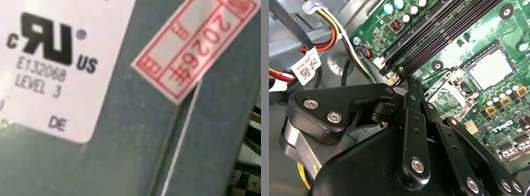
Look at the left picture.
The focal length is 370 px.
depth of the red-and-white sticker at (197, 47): 4 cm.
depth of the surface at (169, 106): 4 cm.
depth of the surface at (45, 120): 4 cm.
